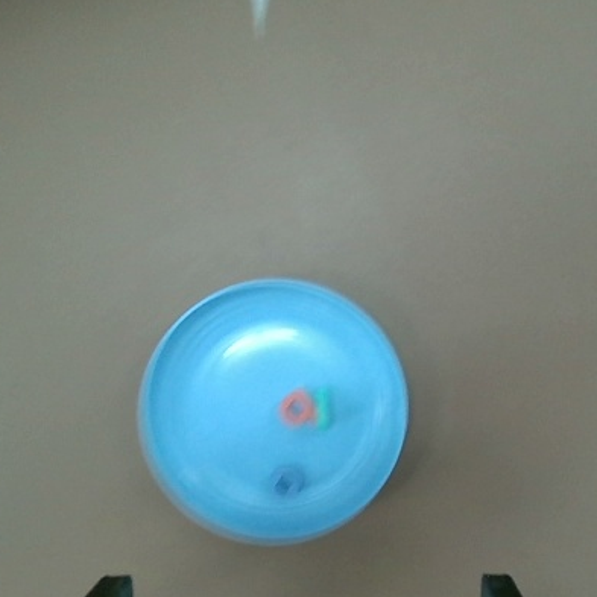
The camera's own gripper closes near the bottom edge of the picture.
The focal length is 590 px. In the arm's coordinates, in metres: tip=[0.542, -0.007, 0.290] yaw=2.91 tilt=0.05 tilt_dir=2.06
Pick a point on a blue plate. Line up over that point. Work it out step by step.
Blue plate: pixel (275, 400)
Going straight down, the gripper lands at: (321, 399)
Offset right in the picture ~ -0.036 m
Offset up in the picture ~ 0.000 m
Picture right, in the arm's axes = (cos(yaw), sin(yaw)) = (cos(2.91), sin(2.91)) = (-0.973, 0.230)
Picture up, in the arm's axes = (-sin(yaw), cos(yaw)) = (-0.230, -0.973)
Move = offset right * picture right + offset up * picture up = -0.036 * (-0.973, 0.230) + 0.000 * (-0.230, -0.973) = (0.035, -0.008) m
Goal = tip + move = (0.542, -0.007) + (0.035, -0.008) = (0.577, -0.015) m
Length of the move = sqrt(0.035**2 + (-0.008)**2) = 0.036 m
Already lined up (within 0.02 m)? 0.036 >= 0.02, so no
